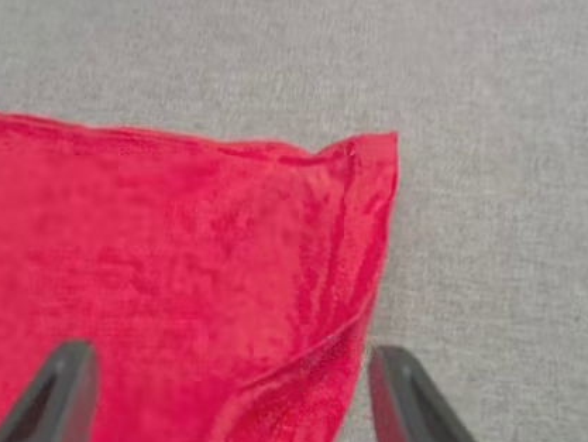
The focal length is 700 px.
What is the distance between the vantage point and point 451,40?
31.0 cm

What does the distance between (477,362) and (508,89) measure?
0.124m

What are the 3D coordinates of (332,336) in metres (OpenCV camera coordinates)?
(0.011, 0.034, 0.204)

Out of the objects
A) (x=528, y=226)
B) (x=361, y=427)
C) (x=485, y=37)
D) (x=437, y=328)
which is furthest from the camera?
(x=485, y=37)

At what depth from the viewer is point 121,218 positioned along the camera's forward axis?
233 millimetres

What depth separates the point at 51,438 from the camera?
83 millimetres

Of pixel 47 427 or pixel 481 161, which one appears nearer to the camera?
pixel 47 427

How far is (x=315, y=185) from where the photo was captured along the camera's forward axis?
0.783ft

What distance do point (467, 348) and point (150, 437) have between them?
0.097 m

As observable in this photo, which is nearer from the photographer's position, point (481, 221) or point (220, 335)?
point (220, 335)

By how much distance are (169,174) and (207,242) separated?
0.033 m

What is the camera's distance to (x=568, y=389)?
20.7cm

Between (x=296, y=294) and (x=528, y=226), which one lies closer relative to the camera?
(x=296, y=294)

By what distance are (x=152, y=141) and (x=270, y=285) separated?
0.074 m

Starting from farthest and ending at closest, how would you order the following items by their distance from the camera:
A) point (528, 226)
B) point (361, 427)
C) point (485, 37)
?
point (485, 37) > point (528, 226) > point (361, 427)

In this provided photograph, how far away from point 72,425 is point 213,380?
11.0cm

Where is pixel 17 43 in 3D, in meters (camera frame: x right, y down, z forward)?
(-0.121, -0.077, 0.300)

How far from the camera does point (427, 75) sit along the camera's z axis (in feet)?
0.962

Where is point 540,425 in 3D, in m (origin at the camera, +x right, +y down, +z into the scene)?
(0.068, 0.058, 0.199)

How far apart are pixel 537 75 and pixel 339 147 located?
0.096 m

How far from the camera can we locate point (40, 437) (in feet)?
0.271

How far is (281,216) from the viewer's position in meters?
0.232

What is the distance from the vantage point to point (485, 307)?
0.728 ft
